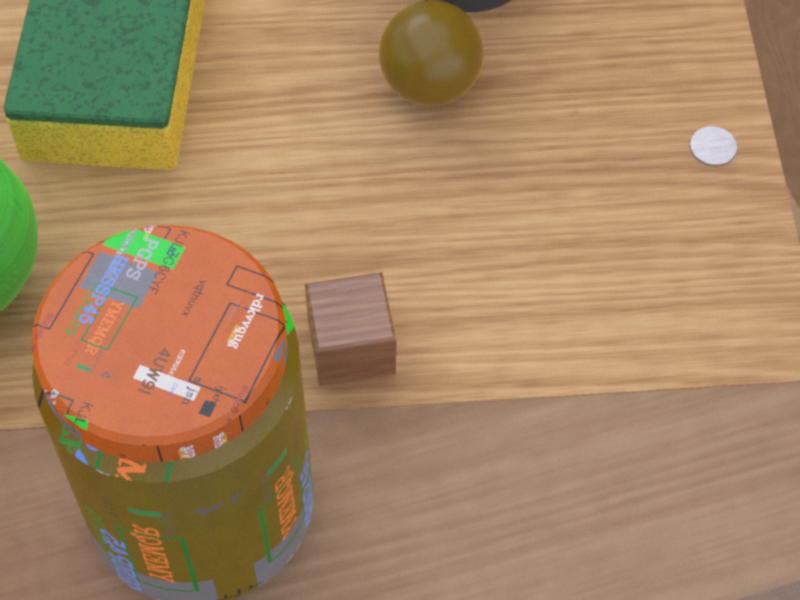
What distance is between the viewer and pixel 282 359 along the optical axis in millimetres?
480

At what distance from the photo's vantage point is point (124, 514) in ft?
1.649

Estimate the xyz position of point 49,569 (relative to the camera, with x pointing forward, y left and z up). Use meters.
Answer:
(0.579, 0.124, -0.095)

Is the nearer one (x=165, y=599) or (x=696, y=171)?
(x=165, y=599)

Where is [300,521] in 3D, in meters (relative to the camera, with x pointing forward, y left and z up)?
(0.564, 0.034, -0.076)

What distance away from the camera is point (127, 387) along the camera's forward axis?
47.0 cm

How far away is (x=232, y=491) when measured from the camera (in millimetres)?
495

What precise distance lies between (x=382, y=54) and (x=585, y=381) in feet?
0.515

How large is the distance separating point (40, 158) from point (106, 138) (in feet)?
0.111

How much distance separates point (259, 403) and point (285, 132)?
0.734 ft

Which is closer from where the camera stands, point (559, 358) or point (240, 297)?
point (240, 297)

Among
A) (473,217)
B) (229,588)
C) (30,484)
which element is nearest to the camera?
(229,588)

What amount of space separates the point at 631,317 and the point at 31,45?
0.260 meters

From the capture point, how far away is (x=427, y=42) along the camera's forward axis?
647 millimetres

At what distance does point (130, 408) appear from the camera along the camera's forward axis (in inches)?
18.35

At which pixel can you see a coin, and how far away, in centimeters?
(713, 146), 67.0 centimeters

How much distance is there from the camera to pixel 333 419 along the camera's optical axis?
0.609 m

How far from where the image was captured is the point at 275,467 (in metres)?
0.507

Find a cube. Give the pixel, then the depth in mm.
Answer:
(351, 329), 594 mm
